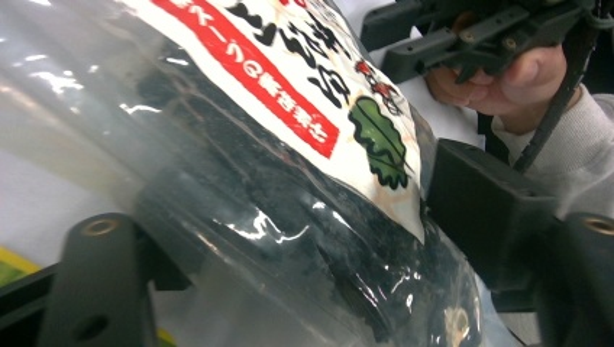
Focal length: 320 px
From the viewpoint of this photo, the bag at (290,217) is 0.085 metres away.
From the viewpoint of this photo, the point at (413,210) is 0.107 metres away.
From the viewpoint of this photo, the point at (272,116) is 0.089 metres away.
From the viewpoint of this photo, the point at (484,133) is 0.336 metres away.
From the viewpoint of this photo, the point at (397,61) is 0.168 metres away.
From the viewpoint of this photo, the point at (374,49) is 0.204 metres away.
